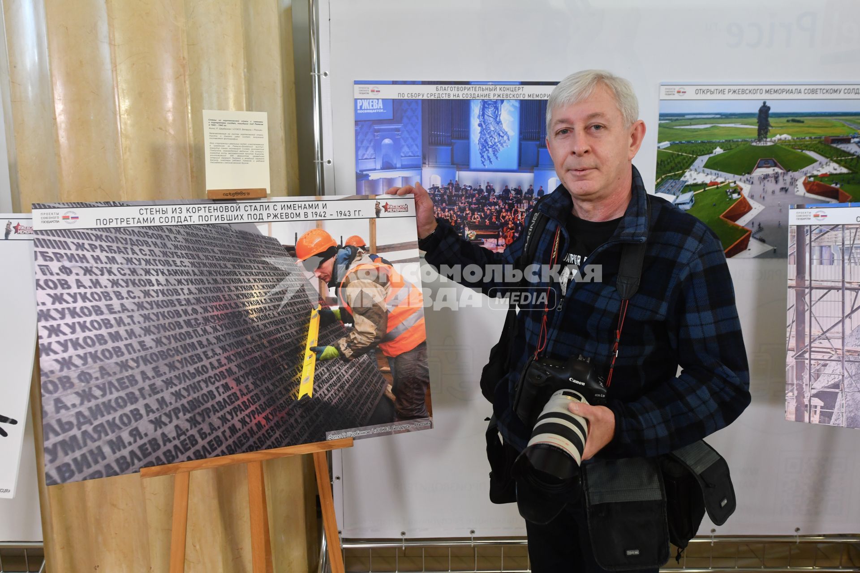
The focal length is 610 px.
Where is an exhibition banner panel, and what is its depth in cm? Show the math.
Pixel: (223, 330)
Opposite edges: (40, 347), (422, 309)
Size in pixels = √((422 − 40)² + (347 − 309)²) = 384 px
True size ≈ 75.0 cm
Depth = focal length × true size ÷ size in pixels = 610 × 75.0 ÷ 384 = 119.1 cm
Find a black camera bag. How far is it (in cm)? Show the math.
Pixel: (696, 490)
Opposite edges: (679, 561), (702, 440)
Size in pixels = √((702 − 679)² + (561 − 440)²) = 123 px
True size ≈ 22.6 cm
Depth = focal length × true size ÷ size in pixels = 610 × 22.6 ÷ 123 = 112.1 cm
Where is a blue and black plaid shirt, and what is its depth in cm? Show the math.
Pixel: (650, 327)
Opposite edges: (439, 221), (748, 401)
Size in pixels = √((748 − 439)² + (401 − 221)²) = 358 px
True size ≈ 64.5 cm
Depth = focal length × true size ÷ size in pixels = 610 × 64.5 ÷ 358 = 109.9 cm
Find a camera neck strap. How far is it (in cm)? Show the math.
Pixel: (622, 286)
Opposite edges: (536, 357), (649, 202)
Size in pixels = √((649 − 536)² + (357 − 202)²) = 192 px
True size ≈ 34.4 cm
Depth = focal length × true size ÷ size in pixels = 610 × 34.4 ÷ 192 = 109.3 cm
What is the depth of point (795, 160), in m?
1.674
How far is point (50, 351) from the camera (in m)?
1.106
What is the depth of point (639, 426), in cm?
105.5
